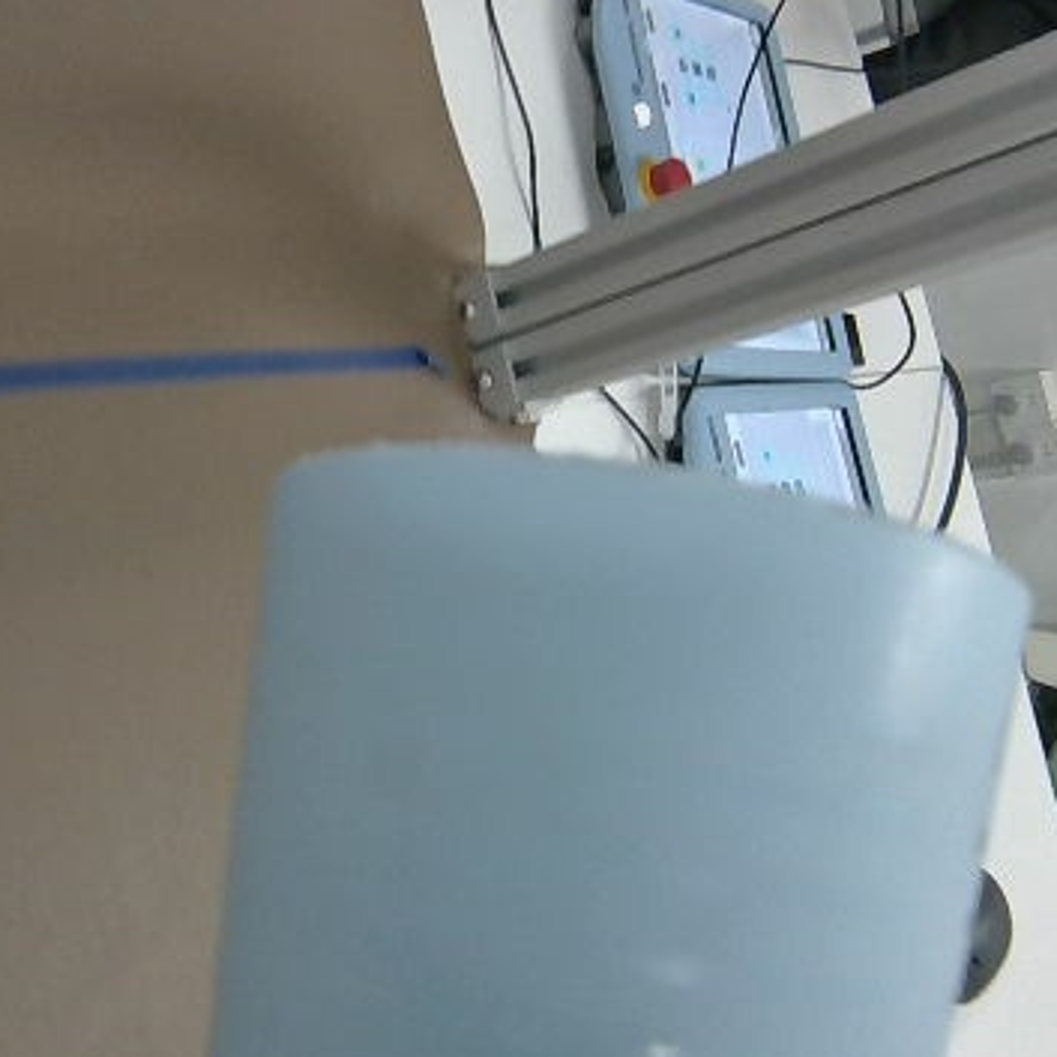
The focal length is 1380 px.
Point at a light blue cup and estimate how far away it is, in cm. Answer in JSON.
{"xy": [615, 794], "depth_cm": 10.4}
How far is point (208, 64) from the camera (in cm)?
55.9
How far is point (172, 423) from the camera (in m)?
0.506
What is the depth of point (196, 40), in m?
0.557
